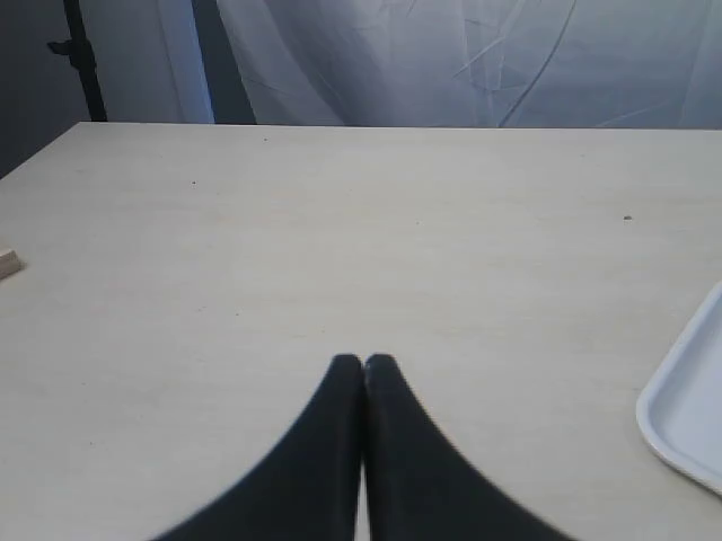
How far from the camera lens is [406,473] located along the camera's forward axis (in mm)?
73

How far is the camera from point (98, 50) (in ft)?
3.349

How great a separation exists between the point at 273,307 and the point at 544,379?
0.619 feet

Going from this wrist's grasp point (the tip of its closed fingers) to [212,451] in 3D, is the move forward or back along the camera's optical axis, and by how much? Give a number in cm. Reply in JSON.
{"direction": "forward", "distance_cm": 18.3}

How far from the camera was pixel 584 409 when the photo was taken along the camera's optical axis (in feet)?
1.049

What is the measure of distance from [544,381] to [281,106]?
72.7 centimetres

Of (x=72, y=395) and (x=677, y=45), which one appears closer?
(x=72, y=395)

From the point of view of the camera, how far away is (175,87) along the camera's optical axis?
42.59 inches

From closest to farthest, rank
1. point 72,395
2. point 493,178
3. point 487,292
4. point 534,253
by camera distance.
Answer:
1. point 72,395
2. point 487,292
3. point 534,253
4. point 493,178

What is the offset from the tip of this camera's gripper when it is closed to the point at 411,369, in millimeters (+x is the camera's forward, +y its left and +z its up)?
(229, -31, -46)

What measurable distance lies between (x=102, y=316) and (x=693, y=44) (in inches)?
28.57

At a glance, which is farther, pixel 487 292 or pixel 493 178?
pixel 493 178

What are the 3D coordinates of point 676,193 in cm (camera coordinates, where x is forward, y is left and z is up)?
(52.5, -29.7, 4.9)

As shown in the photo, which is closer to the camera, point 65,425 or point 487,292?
point 65,425

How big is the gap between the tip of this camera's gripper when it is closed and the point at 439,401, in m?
0.220

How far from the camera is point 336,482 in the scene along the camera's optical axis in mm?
70

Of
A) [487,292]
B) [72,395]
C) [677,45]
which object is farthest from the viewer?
[677,45]

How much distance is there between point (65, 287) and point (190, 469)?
20.8 cm

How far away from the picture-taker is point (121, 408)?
1.077 feet

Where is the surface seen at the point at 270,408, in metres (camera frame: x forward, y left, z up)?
(0.325, 0.052, -0.095)

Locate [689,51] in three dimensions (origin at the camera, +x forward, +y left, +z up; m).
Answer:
(0.695, -0.410, 0.241)

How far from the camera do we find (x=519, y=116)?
78.0cm

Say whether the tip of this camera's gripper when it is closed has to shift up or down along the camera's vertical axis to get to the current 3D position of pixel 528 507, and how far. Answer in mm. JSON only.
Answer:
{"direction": "down", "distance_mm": 96}

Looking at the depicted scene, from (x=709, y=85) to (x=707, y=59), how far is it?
35mm

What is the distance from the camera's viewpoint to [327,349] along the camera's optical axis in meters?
0.364

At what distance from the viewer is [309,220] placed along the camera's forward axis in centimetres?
50.1

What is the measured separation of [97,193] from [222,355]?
0.283 meters
